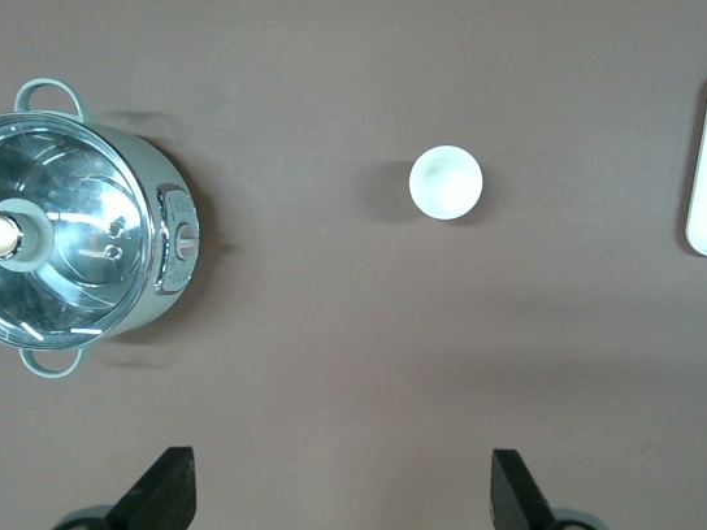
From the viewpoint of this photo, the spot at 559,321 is 617 mm away.
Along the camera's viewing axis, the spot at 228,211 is 641 mm out.
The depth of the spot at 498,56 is 599 mm.
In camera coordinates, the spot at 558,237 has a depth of 610 mm.
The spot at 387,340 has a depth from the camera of 637 mm.
